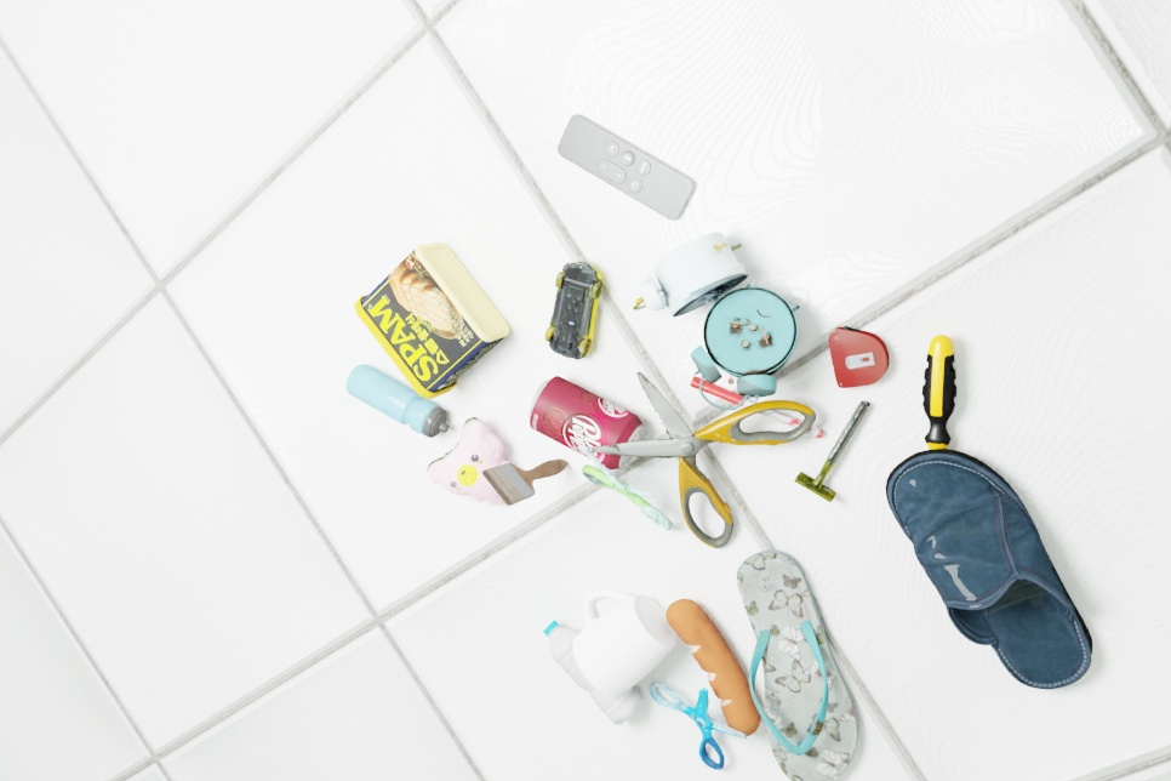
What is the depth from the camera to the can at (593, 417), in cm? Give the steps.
Edges: (541, 388), (641, 438)
True size across the view ~ 11.7 cm
Apparent size = sqrt((641 - 541)**2 + (438 - 388)**2) = 112 px
Focal length ~ 1110 px
Distance from the camera = focal length * true size / apparent size = 1110 * 11.7 / 112 = 116.0 cm
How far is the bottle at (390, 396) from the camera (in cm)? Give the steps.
Edges: (349, 373), (447, 429)
True size across the view ~ 12.8 cm
Apparent size = sqrt((447 - 349)**2 + (429 - 373)**2) = 113 px
Distance from the camera = focal length * true size / apparent size = 1110 * 12.8 / 113 = 125.7 cm
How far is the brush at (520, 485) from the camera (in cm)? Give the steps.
Edges: (490, 484), (567, 462)
True size across the view ~ 8.4 cm
Apparent size = sqrt((567 - 490)**2 + (484 - 462)**2) = 80 px
Distance from the camera = focal length * true size / apparent size = 1110 * 8.4 / 80 = 116.5 cm
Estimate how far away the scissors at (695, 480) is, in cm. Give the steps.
Edges: (799, 402), (698, 539)
True size across the view ~ 17.2 cm
Apparent size = sqrt((799 - 698)**2 + (539 - 402)**2) = 170 px
Distance from the camera = focal length * true size / apparent size = 1110 * 17.2 / 170 = 112.3 cm
